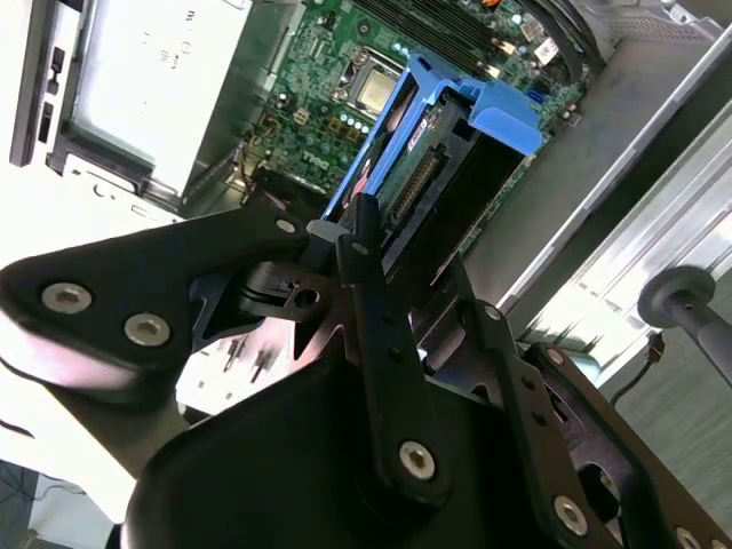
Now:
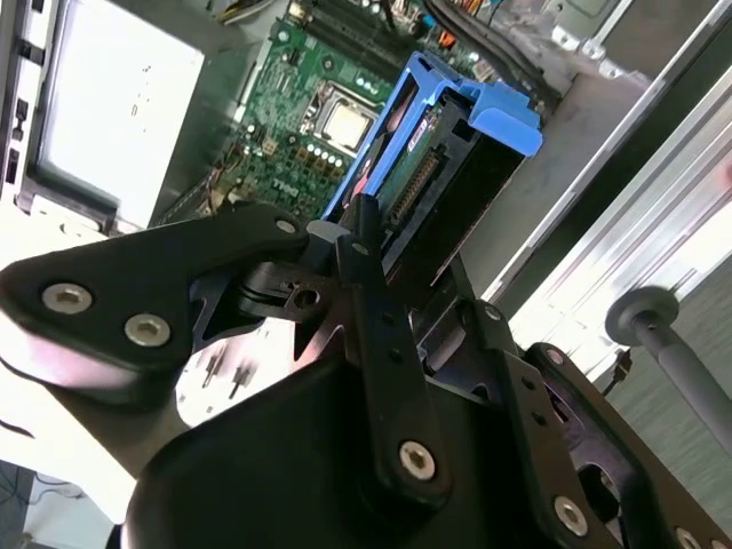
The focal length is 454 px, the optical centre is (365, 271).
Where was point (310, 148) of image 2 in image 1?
[343, 118]
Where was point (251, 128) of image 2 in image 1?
[282, 97]
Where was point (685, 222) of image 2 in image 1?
[726, 197]
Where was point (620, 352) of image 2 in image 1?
[652, 335]
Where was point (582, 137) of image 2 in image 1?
[634, 99]
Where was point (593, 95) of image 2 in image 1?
[642, 59]
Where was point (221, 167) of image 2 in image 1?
[251, 138]
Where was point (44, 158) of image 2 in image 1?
[78, 114]
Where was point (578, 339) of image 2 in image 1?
[607, 323]
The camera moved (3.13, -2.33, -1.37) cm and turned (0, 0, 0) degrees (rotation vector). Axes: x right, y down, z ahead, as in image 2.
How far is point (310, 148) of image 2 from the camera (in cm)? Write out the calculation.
Match in image 1: (343, 118)
Lens distortion: small
Without the rotation = (343, 118) rotated by (0, 0, 0) degrees = (343, 118)
Parallax in x = 343 − 310 = 33 px
Pixels from centre = 343 − 365 = -22 px
Depth = (focal length × move right − pixels from centre × move ahead) / parallax = (454 × 3.13 − (-22) × (-1.37)) / 33 = (1421.02 − 30.14) / 33 = 1390.88 / 33 = 42.1 cm
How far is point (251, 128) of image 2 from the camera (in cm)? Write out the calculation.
Match in image 1: (282, 97)
Lens distortion: small
Without the rotation = (282, 97) rotated by (0, 0, 0) degrees = (282, 97)
Parallax in x = 282 − 251 = 31 px
Pixels from centre = 282 − 365 = -83 px
Depth = (focal length × move right − pixels from centre × move ahead) / parallax = (454 × 3.13 − (-83) × (-1.37)) / 31 = (1421.02 − 113.71) / 31 = 1307.31 / 31 = 42.2 cm
